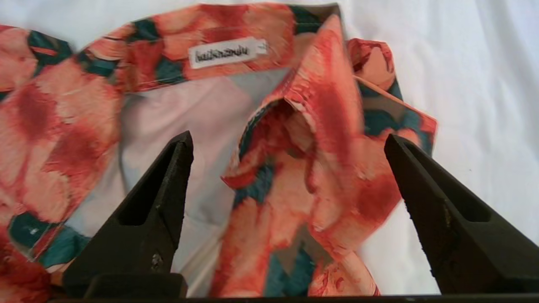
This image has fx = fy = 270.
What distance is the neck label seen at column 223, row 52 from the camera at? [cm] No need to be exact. 21 cm
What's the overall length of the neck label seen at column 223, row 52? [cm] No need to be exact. 6 cm
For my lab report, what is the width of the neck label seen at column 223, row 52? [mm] 17 mm
